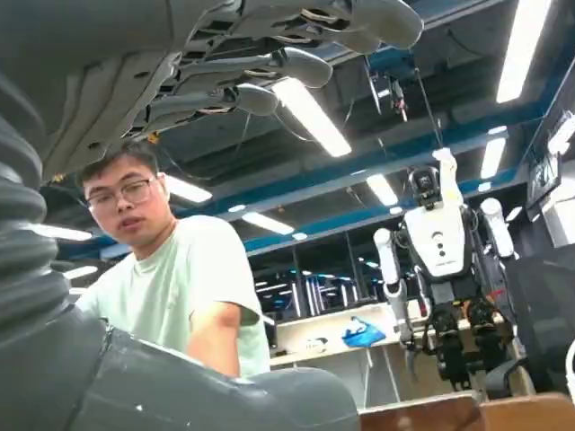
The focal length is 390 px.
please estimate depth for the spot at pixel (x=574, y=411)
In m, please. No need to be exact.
Roughly 0.13m from the viewpoint.
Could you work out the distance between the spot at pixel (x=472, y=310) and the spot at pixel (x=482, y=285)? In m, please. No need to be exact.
It's about 0.16m.
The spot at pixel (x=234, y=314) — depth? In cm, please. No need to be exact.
It's about 73cm away.
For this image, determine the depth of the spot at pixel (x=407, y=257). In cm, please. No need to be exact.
Roughly 237cm.
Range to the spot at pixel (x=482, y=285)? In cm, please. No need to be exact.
I'd say 207cm.
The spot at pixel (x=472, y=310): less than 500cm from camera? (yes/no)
yes
